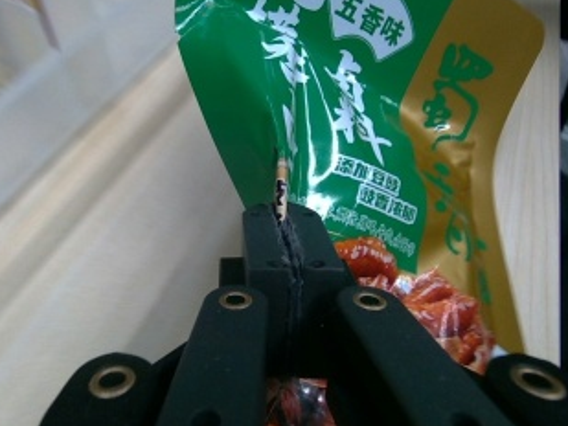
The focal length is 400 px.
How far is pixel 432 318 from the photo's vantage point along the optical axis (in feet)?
0.378

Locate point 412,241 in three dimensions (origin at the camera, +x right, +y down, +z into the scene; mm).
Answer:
(45, 10, 148)

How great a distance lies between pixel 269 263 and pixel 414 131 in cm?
11.2

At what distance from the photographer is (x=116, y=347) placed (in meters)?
0.137

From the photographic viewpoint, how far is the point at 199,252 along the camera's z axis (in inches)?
6.41

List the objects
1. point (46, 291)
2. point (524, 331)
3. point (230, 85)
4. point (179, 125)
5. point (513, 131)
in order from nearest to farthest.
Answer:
point (230, 85) → point (46, 291) → point (524, 331) → point (179, 125) → point (513, 131)

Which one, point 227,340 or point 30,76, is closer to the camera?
point 227,340

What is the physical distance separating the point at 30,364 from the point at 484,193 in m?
0.203

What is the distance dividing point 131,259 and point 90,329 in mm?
30

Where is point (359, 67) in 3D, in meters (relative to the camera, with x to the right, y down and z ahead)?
(0.027, -0.053, 0.149)

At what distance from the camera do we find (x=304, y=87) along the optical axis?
132 mm

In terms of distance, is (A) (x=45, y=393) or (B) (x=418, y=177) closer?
(A) (x=45, y=393)

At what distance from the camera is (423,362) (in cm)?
5.9

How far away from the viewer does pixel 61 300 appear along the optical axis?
142mm

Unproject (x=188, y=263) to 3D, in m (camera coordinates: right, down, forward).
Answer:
(-0.039, 0.021, 0.159)

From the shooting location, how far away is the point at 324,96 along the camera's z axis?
0.138m

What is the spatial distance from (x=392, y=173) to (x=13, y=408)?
0.152 metres

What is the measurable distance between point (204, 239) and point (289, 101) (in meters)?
0.071

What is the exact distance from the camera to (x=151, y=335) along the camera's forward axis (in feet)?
0.466

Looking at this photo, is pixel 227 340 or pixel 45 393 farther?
pixel 45 393

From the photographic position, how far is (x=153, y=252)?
15.9 cm

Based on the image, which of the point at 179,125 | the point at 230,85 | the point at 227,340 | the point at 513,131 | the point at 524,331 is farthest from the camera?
the point at 513,131

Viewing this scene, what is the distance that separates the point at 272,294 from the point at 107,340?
0.297 ft
